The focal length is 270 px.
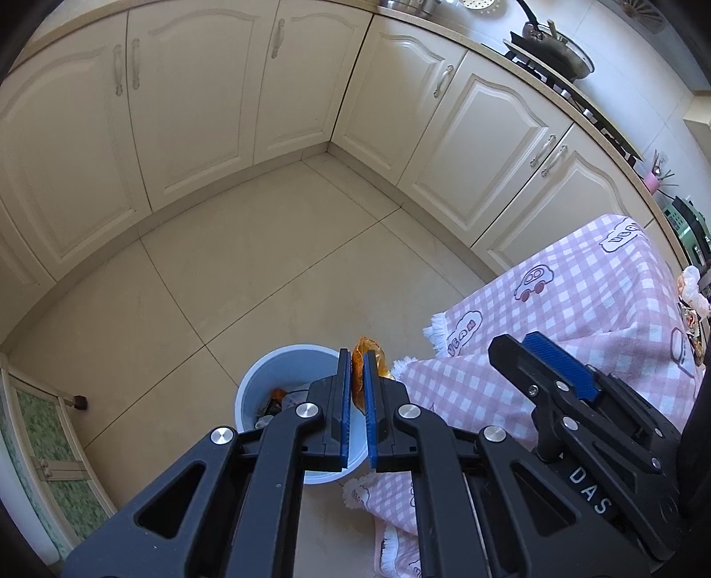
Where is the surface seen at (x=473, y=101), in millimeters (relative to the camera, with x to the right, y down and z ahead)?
(389, -623, 693)

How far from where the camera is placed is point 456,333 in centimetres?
41.6

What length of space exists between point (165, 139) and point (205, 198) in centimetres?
33.0

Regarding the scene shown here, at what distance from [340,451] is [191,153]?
921mm

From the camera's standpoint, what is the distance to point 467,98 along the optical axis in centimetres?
69.8

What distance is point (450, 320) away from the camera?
0.447 m

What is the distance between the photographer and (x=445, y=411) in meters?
0.269

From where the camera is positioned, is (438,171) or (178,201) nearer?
(178,201)

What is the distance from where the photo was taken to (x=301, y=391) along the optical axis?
1.999ft

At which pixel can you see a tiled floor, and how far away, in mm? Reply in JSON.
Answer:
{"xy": [267, 267], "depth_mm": 831}

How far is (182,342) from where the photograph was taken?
630mm

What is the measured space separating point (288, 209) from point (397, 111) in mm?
571

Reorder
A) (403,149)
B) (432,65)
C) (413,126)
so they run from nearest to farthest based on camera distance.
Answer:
(432,65) < (413,126) < (403,149)

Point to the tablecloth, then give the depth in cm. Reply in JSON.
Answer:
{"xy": [578, 289], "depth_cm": 21.8}

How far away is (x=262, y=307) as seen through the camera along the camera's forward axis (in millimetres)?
761

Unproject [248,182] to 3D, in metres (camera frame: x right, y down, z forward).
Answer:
(-0.432, -0.432, 0.991)

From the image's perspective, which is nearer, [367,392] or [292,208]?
[367,392]

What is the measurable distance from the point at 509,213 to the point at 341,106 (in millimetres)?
841

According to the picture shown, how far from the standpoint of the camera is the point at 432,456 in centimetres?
5.8
